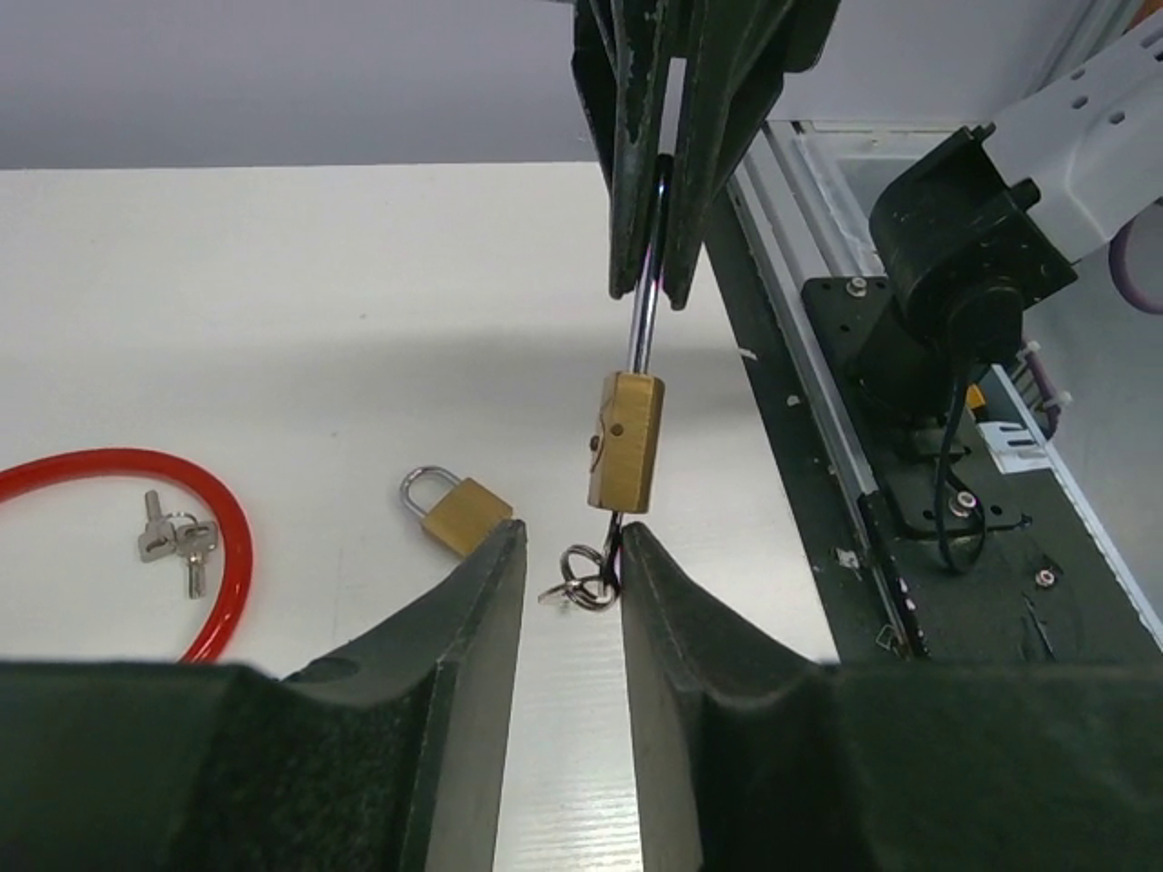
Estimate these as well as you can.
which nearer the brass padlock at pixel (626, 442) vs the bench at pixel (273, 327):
The brass padlock
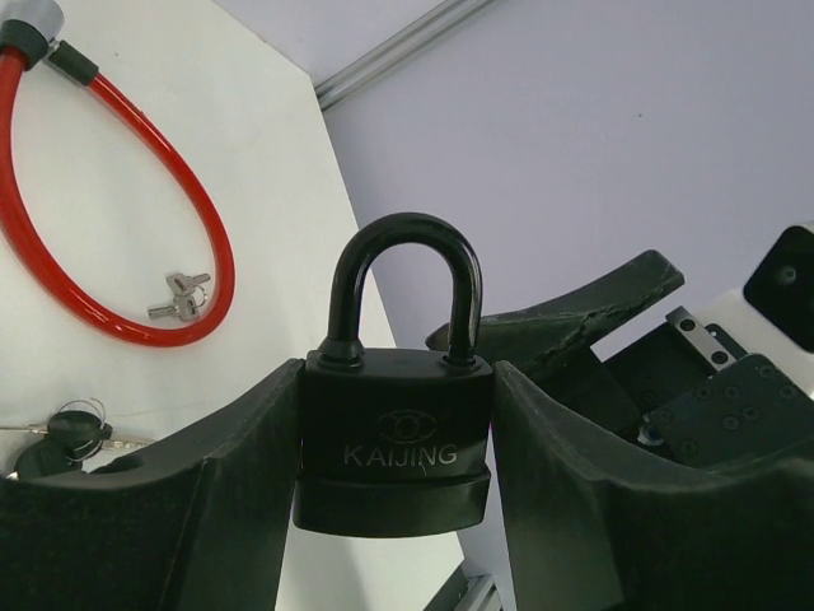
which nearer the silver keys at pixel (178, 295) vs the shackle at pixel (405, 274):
The silver keys
